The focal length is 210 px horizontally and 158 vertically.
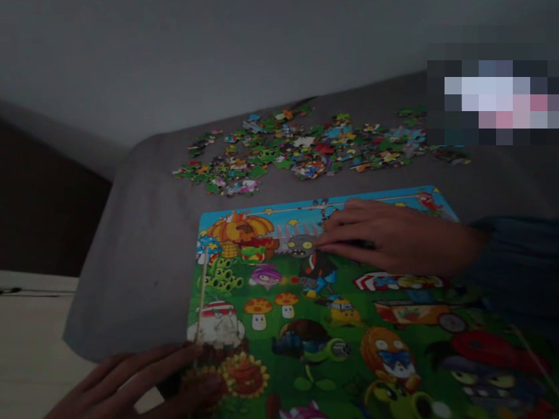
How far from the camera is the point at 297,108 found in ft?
1.351

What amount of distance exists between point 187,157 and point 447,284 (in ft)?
1.402

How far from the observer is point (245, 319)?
0.209m

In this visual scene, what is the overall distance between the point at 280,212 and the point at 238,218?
60 mm

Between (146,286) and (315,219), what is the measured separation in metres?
0.241

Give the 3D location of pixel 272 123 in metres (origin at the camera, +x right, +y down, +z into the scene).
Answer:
(-0.015, -0.202, 0.400)

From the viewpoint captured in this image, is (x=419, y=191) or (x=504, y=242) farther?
(x=419, y=191)

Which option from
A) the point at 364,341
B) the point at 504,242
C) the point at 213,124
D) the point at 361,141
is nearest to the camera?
the point at 504,242

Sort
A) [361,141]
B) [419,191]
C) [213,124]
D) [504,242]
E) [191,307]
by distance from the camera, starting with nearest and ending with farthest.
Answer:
[504,242] < [191,307] < [419,191] < [361,141] < [213,124]

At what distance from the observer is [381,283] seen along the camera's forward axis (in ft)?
0.719

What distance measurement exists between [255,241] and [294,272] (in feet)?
0.225

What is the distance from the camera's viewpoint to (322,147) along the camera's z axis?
1.131ft

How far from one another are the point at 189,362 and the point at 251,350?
0.209 feet

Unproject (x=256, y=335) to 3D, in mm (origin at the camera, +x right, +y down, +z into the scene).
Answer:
(-22, 166, 199)

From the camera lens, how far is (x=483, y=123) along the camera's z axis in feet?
1.103

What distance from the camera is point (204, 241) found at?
27.5 centimetres

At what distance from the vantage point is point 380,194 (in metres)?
0.285

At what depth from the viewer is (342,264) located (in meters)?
0.237

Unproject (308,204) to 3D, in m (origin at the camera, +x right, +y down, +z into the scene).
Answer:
(0.036, -0.007, 0.291)

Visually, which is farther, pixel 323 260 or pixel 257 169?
pixel 257 169

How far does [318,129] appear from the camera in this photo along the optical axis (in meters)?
0.372

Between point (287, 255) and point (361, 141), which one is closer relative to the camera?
point (287, 255)

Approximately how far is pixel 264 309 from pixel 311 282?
62mm
